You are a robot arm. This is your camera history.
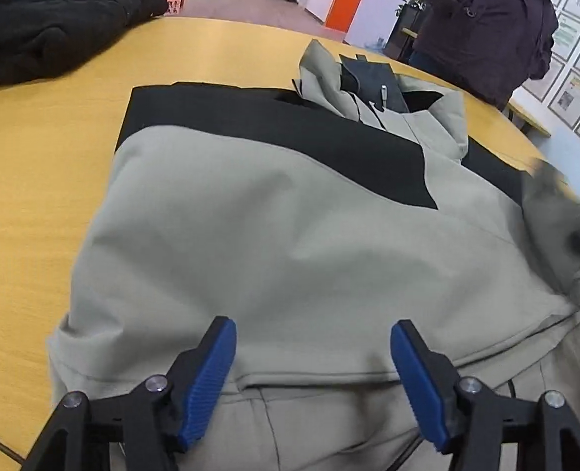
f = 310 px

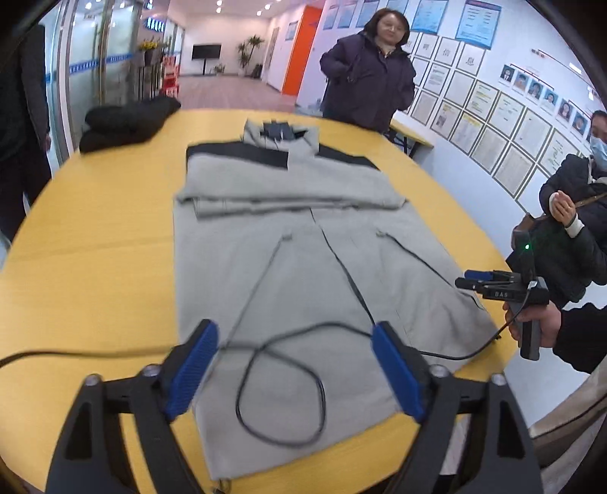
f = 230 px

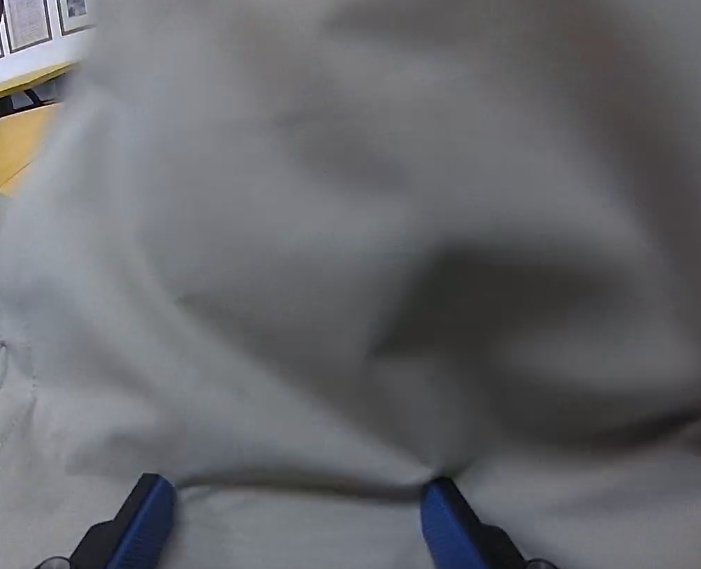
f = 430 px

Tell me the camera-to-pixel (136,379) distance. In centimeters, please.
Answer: 10.6 centimetres
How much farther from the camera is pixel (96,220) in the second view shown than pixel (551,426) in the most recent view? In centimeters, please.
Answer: 21.4 centimetres
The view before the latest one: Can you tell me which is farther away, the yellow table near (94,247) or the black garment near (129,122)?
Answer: The black garment
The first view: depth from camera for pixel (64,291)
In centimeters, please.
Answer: 13.1 centimetres
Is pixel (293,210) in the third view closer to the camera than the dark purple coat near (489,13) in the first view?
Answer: Yes
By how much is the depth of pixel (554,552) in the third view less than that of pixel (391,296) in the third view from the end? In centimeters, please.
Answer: 6.9 centimetres
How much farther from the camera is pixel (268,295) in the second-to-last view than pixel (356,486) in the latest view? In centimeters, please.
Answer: 20.3 centimetres
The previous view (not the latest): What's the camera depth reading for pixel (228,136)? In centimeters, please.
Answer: 63.0 centimetres
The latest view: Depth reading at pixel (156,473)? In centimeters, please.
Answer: 10.2 centimetres
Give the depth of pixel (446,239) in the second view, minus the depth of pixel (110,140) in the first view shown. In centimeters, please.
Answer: 32.3 centimetres
